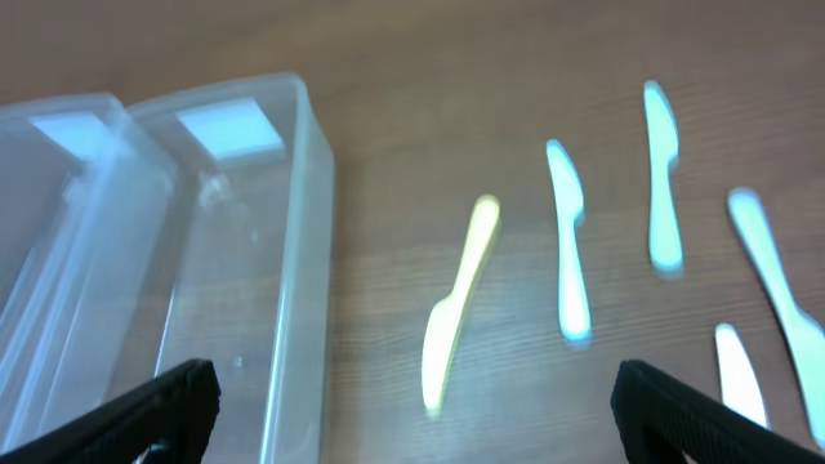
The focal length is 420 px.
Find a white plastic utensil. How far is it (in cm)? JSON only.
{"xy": [574, 309], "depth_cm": 31.7}
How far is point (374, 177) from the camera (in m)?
0.410
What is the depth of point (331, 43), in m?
0.507
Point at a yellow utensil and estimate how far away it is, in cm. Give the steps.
Location: (447, 309)
Edges: (423, 399), (488, 195)
Apparent size = sqrt((488 - 423)^2 + (399 - 195)^2) = 214 px
Actual size ≈ 17.8 cm
Depth = focal length * actual size / apparent size = 420 * 17.8 / 214 = 34.9 cm
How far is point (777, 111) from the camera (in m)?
0.348
